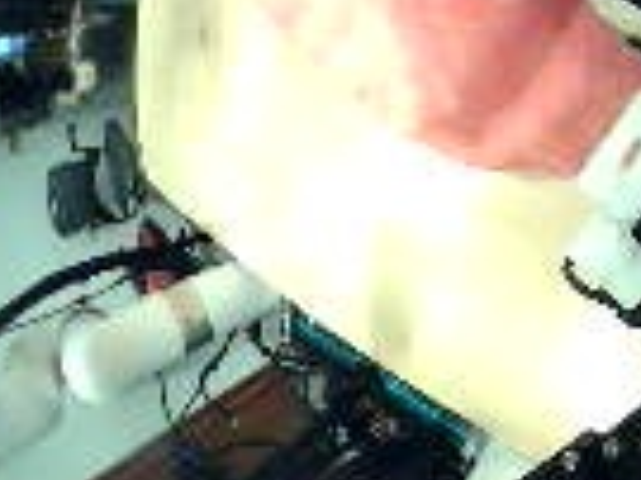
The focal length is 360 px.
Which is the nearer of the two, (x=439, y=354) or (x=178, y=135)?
(x=439, y=354)

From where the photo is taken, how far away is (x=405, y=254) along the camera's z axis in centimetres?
29.7

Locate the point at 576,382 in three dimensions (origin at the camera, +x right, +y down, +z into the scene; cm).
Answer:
(18.3, 11.0, 20.7)

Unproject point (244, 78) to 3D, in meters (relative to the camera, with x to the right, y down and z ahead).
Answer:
(-0.094, -0.179, 0.401)

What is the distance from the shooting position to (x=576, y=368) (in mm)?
205

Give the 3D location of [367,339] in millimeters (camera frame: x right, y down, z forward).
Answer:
(47, 107, 379)

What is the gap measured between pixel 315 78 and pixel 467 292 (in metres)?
0.23

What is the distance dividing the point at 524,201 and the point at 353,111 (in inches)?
6.30

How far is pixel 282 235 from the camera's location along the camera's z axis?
17.11 inches

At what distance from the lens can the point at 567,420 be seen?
8.74 inches

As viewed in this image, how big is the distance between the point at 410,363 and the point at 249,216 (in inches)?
10.81

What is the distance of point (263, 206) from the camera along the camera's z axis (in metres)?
0.45

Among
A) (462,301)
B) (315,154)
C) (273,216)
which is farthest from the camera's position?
(273,216)

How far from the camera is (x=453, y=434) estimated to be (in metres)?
0.39

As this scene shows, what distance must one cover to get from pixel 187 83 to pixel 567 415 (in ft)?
2.03

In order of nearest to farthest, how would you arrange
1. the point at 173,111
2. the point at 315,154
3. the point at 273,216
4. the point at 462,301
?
the point at 462,301
the point at 315,154
the point at 273,216
the point at 173,111

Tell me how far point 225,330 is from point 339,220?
0.912 ft

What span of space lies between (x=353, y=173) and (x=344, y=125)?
4.2cm

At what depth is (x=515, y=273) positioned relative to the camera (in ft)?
0.73

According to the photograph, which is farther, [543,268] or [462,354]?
[462,354]

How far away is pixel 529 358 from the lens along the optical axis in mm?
234

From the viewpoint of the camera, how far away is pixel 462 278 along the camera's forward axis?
0.26 metres

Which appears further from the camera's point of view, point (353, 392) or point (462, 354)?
point (353, 392)
